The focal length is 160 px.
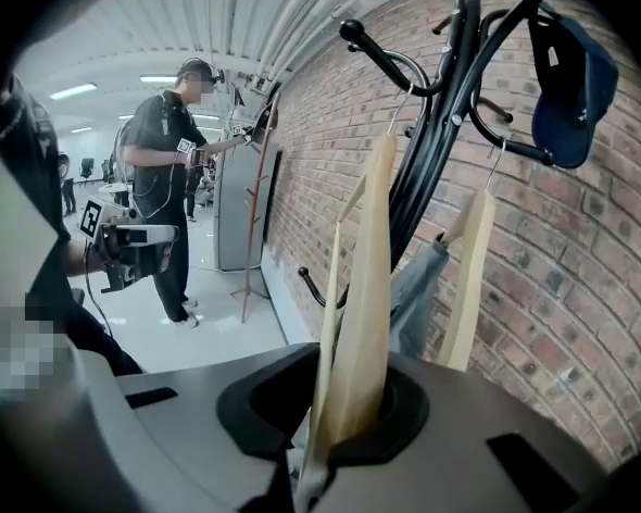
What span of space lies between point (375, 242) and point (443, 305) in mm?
402

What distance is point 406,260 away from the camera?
0.463m

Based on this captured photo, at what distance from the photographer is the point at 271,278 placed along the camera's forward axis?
164.3cm

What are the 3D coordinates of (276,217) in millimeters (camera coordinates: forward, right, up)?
(1598, -440, 386)

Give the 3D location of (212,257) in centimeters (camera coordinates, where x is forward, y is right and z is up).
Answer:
(199.0, -144.5, 0.0)

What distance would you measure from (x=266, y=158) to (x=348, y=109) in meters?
1.058

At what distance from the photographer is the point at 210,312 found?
4.145 ft

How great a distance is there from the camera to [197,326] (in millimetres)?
1108

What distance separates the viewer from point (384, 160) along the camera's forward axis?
119mm

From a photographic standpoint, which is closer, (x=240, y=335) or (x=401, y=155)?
(x=401, y=155)

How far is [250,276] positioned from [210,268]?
1.729 ft

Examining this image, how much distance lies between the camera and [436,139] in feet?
0.422

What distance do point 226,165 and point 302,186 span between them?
33.48 inches

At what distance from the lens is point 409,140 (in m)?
0.426

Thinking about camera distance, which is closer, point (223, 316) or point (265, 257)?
point (223, 316)

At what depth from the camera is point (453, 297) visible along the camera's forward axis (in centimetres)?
32.6

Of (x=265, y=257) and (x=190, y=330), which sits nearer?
(x=190, y=330)

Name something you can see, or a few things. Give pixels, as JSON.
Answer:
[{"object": "blue cap", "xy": [569, 84]}]
